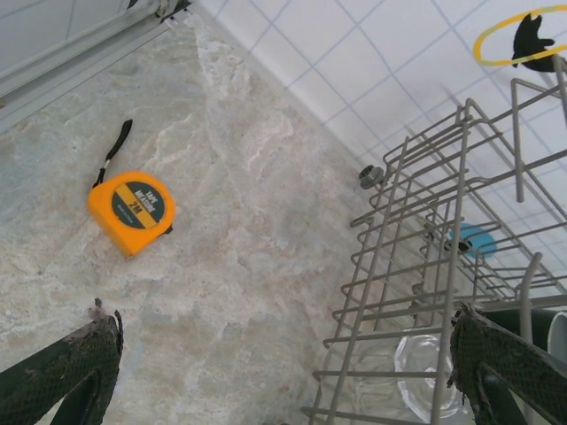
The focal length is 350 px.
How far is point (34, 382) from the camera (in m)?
0.063
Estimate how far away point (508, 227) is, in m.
0.512
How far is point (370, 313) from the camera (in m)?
0.396
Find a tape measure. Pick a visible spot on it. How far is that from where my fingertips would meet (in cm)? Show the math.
Where the fingertips would meet: pixel (287, 333), depth ≈ 9.6 cm
Tape measure: pixel (133, 205), depth ≈ 27.3 cm
Ahead = object depth − fingertip depth = 27.3 − 9.6 = 17.7 cm
Right of the fingertips ≈ -11.9 cm
Down from the fingertips ≈ -3.9 cm
Straight-line distance = √(ahead² + right² + down²) = √(17.7² + (-11.9)² + (-3.9)²) = 21.7 cm
